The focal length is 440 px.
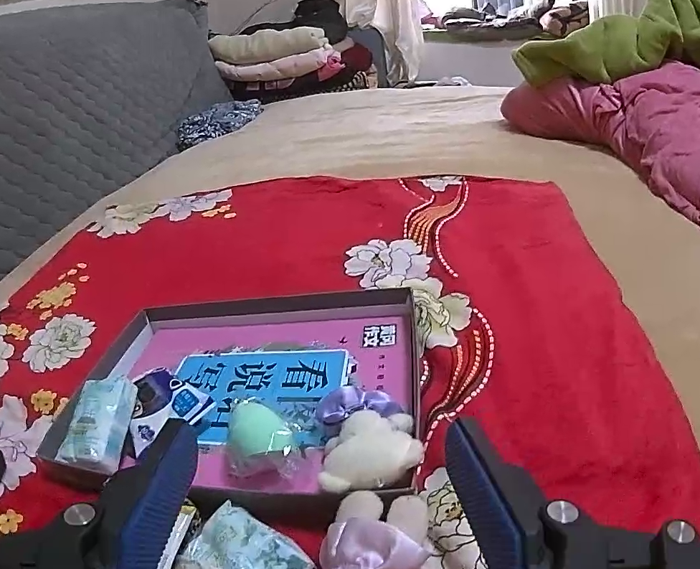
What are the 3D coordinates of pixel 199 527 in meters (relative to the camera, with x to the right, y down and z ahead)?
(-0.097, 0.157, 0.243)

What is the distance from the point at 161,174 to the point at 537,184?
34.16 inches

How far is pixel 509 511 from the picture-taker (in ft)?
0.247

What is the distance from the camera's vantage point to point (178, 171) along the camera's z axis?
1013mm

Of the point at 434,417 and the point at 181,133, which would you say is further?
the point at 181,133

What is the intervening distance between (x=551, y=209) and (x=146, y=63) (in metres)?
1.305

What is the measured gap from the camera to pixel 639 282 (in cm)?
43.5

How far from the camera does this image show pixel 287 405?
34.3 cm

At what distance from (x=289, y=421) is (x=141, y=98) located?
1.247 metres

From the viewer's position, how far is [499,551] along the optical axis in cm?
7.3

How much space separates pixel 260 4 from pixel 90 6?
1528mm

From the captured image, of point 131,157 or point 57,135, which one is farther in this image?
point 131,157

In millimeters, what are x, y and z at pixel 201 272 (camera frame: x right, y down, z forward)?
(-194, -17, 554)

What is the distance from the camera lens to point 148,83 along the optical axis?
1.214m

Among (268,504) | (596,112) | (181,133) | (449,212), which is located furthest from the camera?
(181,133)

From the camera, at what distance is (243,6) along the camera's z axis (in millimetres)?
2295

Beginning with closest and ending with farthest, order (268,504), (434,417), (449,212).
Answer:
(268,504) < (434,417) < (449,212)

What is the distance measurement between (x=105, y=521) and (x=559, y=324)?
39.7 cm

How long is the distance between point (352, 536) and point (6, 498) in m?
0.301

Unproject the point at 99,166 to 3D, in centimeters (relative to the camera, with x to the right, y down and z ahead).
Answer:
(-64.4, -31.7, 98.2)

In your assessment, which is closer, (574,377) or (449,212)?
(574,377)

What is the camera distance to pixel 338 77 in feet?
6.005

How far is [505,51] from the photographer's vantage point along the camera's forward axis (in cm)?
244.1
